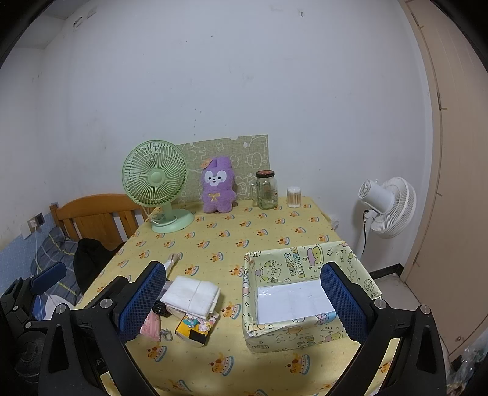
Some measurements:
Question: If a sorter got both items wrong, which would it have put in the 'large' bin: the purple plush toy or the white cloth seen at (x=195, y=297)?
Answer: the white cloth

Question: If held right in front of the wrist camera, which would block more of the view, the purple plush toy or the white cloth seen at (x=195, y=297)?
Answer: the purple plush toy

